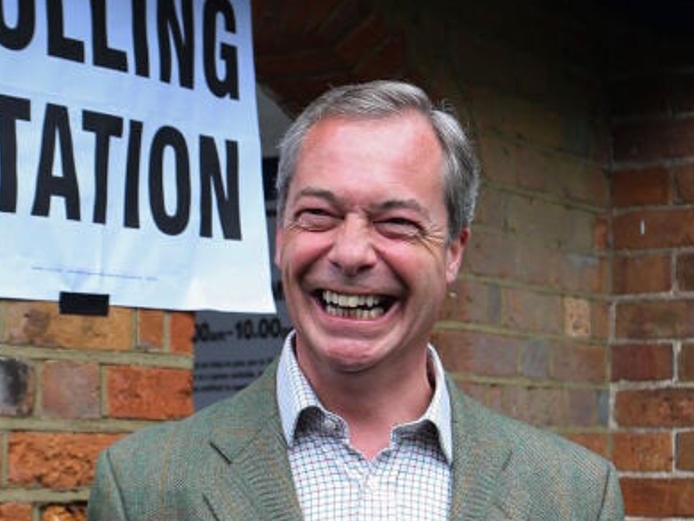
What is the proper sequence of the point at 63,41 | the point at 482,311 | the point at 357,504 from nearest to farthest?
the point at 357,504 < the point at 63,41 < the point at 482,311

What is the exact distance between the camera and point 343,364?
230 cm

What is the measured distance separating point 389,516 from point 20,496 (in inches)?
26.8

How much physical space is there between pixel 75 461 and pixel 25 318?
26cm

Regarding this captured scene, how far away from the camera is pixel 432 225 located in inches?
93.6

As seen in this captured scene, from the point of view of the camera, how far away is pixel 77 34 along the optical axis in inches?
112

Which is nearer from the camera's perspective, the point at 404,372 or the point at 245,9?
the point at 404,372

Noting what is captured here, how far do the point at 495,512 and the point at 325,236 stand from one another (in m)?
0.45

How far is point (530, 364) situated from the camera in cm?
415

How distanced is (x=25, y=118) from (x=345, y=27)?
3.77 feet

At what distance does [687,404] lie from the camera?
14.1 ft

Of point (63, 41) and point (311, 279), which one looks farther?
point (63, 41)

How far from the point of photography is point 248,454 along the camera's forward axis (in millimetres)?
2341

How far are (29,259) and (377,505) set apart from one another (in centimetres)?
76

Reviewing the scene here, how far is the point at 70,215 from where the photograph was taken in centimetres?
278

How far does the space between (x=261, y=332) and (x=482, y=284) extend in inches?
26.0

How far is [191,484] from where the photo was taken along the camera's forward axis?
232cm

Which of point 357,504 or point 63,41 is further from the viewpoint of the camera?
point 63,41

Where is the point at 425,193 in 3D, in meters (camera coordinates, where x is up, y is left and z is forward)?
(0.09, -0.11, 2.38)

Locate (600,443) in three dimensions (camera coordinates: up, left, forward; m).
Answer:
(-0.47, -0.65, 4.38)

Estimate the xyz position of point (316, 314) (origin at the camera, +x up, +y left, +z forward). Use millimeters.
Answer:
(-75, 42, 2307)

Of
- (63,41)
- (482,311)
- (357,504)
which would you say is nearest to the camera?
(357,504)

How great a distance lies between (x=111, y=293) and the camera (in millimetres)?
2861
